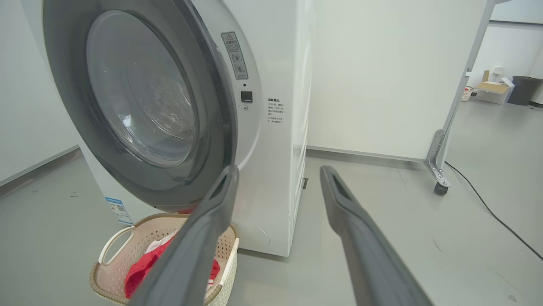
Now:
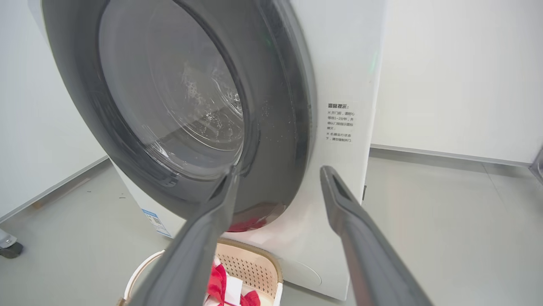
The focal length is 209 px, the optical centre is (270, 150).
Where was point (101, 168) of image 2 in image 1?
[46, 169]
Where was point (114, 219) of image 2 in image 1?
[68, 215]
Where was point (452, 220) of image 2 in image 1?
[369, 201]
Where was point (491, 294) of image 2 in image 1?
[393, 249]
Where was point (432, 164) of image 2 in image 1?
[357, 162]
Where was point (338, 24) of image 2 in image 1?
[272, 52]
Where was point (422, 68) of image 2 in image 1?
[345, 87]
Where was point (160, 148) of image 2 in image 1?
[135, 135]
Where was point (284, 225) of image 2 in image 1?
[240, 192]
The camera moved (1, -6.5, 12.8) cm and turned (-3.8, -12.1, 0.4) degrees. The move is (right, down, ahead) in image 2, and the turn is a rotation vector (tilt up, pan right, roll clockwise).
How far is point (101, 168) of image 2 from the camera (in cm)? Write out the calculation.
Match in image 1: (46, 169)
Lens distortion: too large to triangulate
Depth ≈ 105.0 cm
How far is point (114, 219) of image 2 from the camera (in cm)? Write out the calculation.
Match in image 1: (68, 215)
Lens distortion: too large to triangulate
Depth ≈ 74.3 cm
